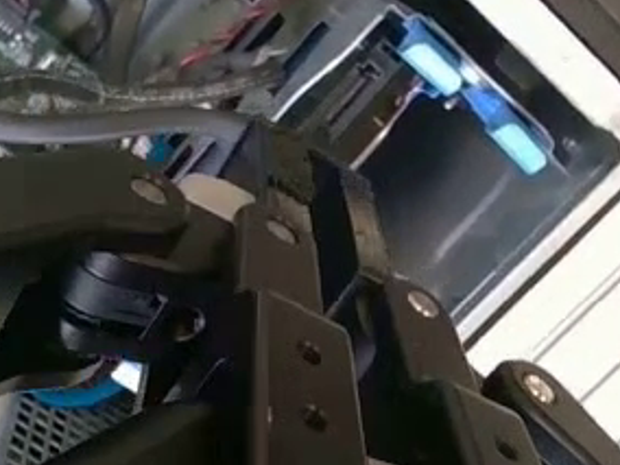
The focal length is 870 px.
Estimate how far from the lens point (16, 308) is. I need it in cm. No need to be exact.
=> 10
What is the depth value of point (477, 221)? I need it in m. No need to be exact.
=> 0.26
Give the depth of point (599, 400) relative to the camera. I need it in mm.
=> 459
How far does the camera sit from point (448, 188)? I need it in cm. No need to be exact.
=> 28
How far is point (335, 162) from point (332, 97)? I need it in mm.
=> 60
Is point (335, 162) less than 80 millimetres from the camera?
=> No.
